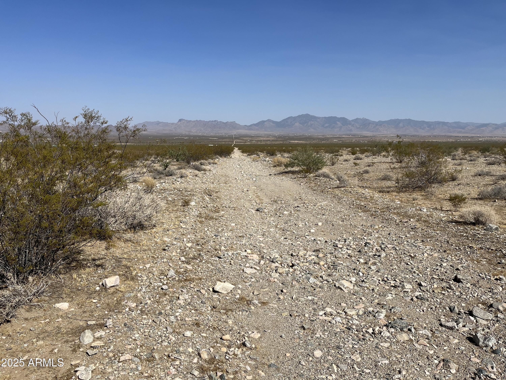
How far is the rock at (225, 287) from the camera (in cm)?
398.0
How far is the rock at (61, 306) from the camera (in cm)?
357.0
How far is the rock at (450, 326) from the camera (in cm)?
327.1
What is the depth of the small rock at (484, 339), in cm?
296.7
